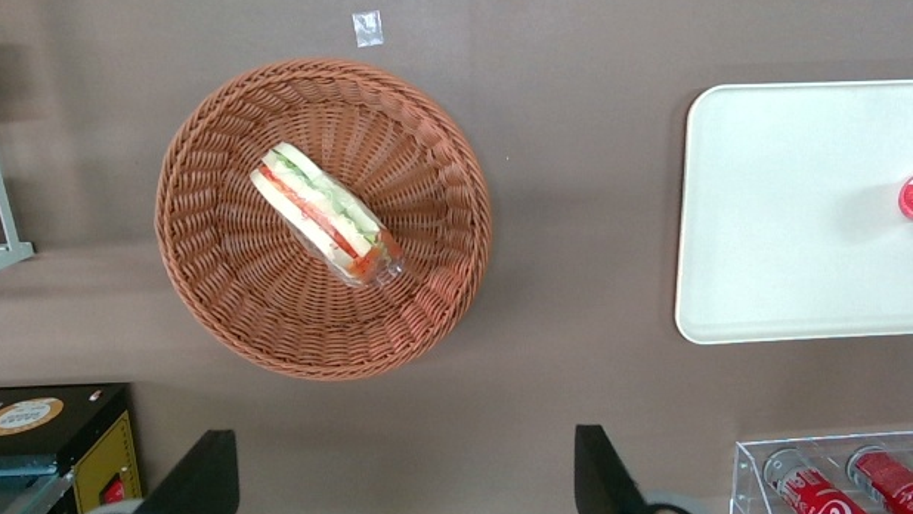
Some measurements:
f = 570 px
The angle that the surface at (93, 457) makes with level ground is 86 deg.
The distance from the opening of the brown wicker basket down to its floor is 4.6 cm.
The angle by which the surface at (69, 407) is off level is 90 deg.
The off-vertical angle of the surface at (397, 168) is 90 deg.
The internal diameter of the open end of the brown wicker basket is 27.4 cm.
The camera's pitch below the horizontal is 73 deg.
